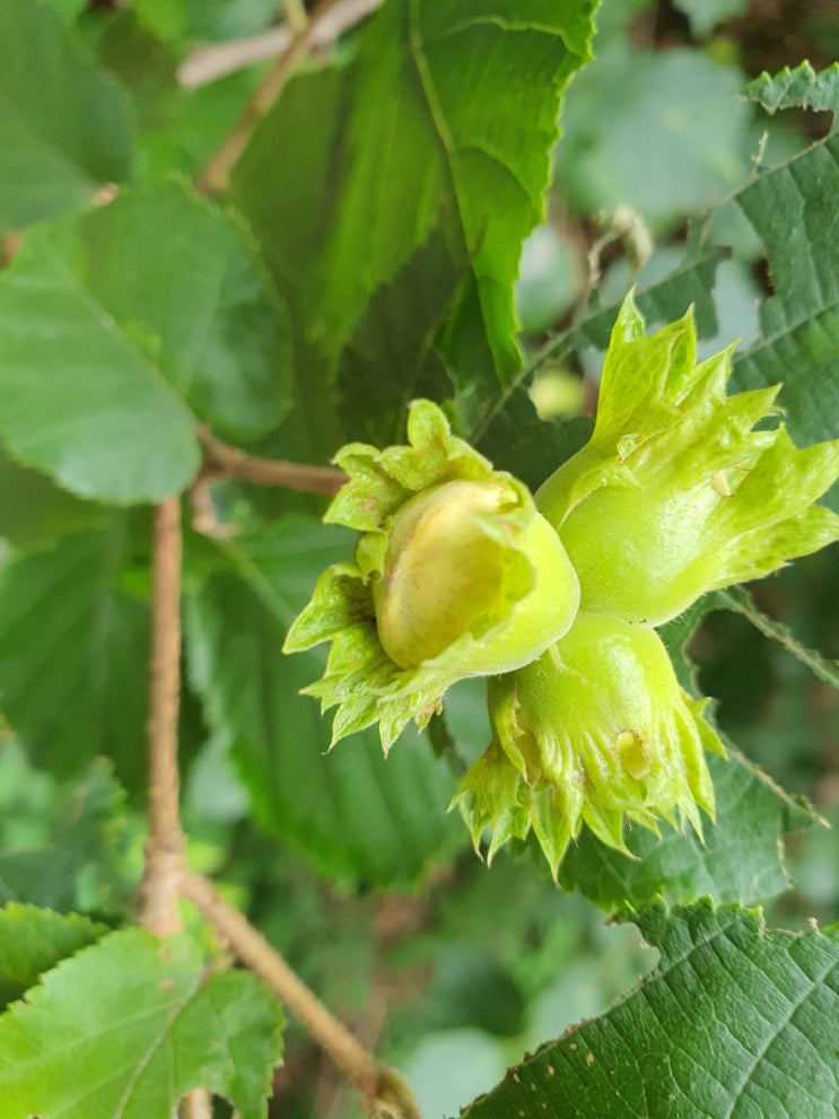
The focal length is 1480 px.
A grasp on the leafy bract around nut at [430, 580] requires a jaw opening of about 1.1 inches.
The distance between the lens and the thin stem at [163, 728] is 7.4 inches.
From the camera's viewpoint, the closer of the leafy bract around nut at [430, 580] and the green leaf at [291, 725] is the leafy bract around nut.
